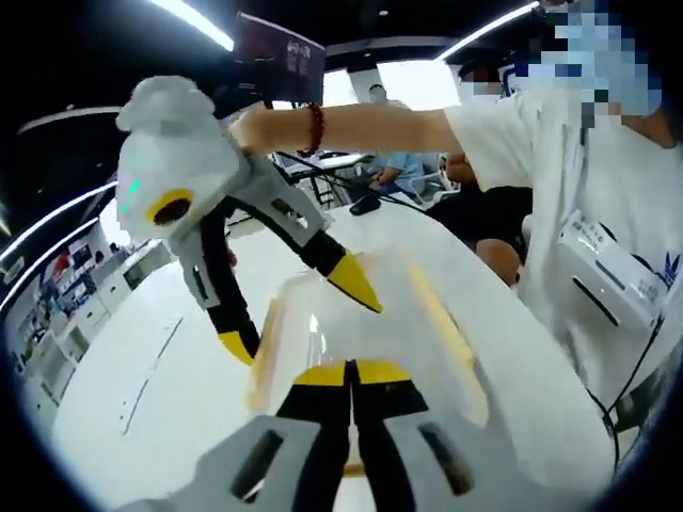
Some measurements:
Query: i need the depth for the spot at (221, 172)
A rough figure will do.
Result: 99 mm or so.
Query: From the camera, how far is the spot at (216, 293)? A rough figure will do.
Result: Roughly 149 mm from the viewpoint.
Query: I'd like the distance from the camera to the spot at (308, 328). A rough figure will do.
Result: Estimated at 281 mm.
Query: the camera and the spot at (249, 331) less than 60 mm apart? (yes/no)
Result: no
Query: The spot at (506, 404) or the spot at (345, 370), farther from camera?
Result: The spot at (506, 404) is more distant.
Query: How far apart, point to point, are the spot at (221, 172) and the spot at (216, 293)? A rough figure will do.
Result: About 94 mm.
